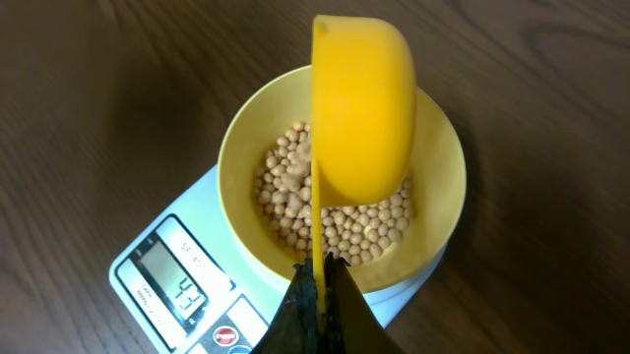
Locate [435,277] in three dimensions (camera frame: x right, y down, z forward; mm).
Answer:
(83, 69, 213)

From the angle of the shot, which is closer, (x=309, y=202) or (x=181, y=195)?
(x=309, y=202)

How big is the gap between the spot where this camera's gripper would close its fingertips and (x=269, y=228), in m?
0.08

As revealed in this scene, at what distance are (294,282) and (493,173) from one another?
213mm

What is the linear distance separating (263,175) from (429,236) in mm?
94

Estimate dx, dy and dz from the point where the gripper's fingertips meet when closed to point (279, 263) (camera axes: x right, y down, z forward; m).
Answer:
(-0.015, 0.007, 0.056)

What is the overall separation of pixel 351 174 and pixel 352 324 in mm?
48

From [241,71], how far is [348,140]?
0.710 feet

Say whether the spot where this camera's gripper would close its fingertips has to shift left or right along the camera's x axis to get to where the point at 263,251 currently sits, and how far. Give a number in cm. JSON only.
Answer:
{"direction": "left", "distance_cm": 2.3}

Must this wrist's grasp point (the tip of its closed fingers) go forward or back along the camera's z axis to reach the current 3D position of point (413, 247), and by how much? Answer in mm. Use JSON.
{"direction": "forward", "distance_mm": 66}

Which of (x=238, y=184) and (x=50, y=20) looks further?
(x=50, y=20)

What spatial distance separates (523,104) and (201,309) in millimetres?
283

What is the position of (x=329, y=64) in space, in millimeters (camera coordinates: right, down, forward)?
(5, -33, 94)

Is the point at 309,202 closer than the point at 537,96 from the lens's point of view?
Yes

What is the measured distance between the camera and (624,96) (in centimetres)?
25.3

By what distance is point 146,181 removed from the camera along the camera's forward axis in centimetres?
24.9

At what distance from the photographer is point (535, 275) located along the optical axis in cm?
21.1

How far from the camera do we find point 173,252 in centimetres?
20.9

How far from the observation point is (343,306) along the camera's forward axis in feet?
0.22

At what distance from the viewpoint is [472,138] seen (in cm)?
24.7

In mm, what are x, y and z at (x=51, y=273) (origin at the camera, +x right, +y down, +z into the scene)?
(-188, 71, 228)

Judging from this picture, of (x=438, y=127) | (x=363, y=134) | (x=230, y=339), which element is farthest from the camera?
(x=230, y=339)

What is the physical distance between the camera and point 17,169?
259mm

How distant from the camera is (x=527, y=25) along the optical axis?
0.28m

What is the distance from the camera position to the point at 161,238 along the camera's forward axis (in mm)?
212

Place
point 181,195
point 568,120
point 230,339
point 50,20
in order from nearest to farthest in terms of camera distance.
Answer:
point 230,339 → point 181,195 → point 568,120 → point 50,20

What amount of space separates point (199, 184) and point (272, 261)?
99mm
